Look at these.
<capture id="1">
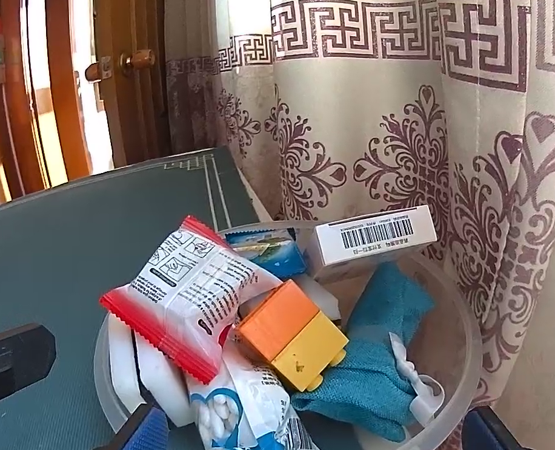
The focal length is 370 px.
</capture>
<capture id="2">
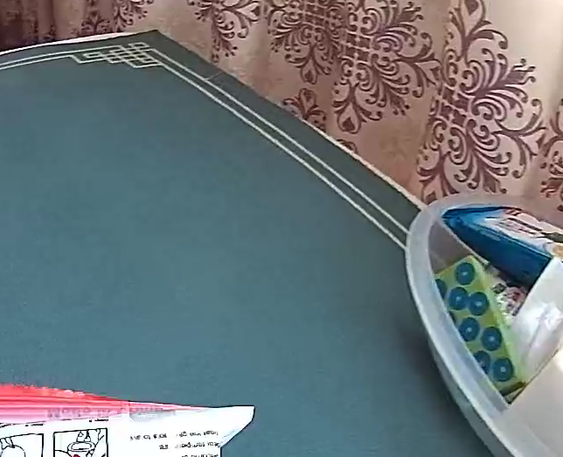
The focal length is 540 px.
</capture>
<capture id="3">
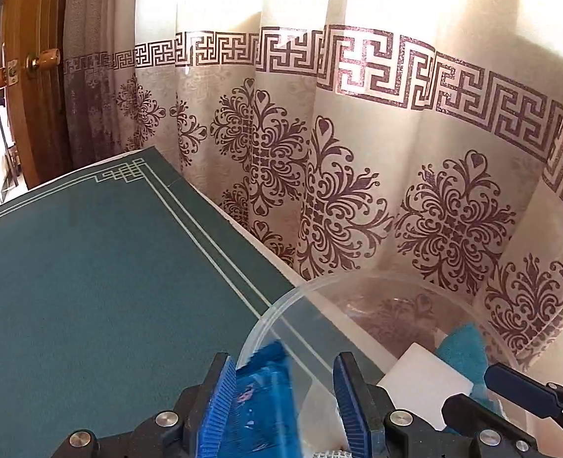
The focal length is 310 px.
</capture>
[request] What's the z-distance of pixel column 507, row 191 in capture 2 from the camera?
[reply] Approximately 13.2 in.
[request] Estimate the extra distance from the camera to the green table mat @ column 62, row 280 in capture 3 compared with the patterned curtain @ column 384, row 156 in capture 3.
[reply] 1.7 in.
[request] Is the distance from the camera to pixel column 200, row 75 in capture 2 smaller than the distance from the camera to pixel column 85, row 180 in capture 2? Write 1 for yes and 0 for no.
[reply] 0
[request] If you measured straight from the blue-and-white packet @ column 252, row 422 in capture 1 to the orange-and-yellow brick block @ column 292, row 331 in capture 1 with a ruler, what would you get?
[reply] Straight line: 1.7 in.
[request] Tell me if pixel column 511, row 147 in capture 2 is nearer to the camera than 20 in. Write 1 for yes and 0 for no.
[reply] 1
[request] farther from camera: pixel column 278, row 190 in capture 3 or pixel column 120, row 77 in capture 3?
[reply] Looks like pixel column 120, row 77 in capture 3.
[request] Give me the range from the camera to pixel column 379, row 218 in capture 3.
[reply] Roughly 8.7 in.
